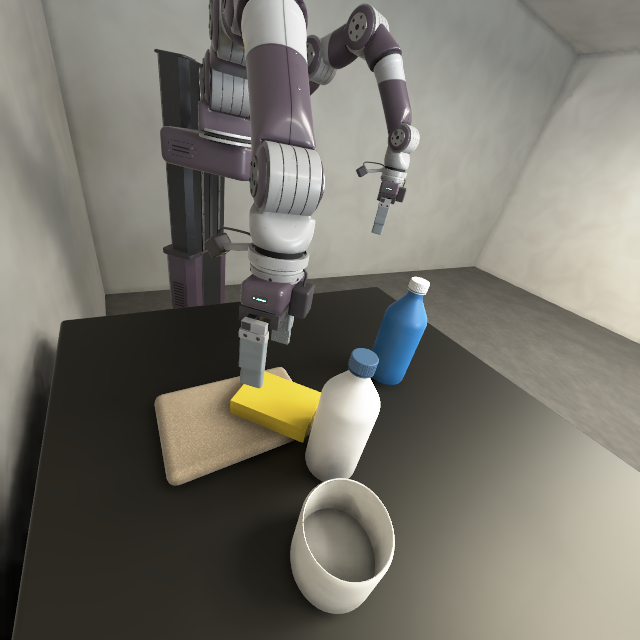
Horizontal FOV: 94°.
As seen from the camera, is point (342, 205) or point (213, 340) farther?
point (342, 205)

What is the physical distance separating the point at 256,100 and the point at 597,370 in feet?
11.761

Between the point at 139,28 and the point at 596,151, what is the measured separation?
15.258ft

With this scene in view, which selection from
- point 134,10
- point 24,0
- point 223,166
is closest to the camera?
point 223,166

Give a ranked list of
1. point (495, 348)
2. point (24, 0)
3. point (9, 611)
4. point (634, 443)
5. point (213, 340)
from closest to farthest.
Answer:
point (9, 611), point (213, 340), point (24, 0), point (634, 443), point (495, 348)

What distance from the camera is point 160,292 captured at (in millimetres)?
2412

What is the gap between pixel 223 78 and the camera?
0.587 metres

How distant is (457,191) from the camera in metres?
3.679

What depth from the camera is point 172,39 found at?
67.35 inches

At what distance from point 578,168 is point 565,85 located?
103.0 centimetres

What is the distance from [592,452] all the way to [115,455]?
31.48 inches

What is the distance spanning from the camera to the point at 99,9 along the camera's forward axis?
1.519 m

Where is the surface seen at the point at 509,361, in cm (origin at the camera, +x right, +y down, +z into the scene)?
(162.3, 35.5, 252.3)

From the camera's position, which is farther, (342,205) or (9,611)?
(342,205)

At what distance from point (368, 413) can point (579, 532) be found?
0.372 metres

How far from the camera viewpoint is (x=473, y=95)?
3023 millimetres

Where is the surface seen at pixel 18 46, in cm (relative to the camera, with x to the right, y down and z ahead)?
(-83.6, -75.8, 81.7)

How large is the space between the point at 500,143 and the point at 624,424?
3.285 metres

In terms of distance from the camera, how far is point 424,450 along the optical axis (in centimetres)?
48.5

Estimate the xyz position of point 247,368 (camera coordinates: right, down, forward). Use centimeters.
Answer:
(-8.7, 5.8, 35.2)

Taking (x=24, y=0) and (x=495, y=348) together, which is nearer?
(x=24, y=0)

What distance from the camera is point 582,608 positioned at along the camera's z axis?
13.39 inches

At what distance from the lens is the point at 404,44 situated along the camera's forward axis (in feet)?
7.870
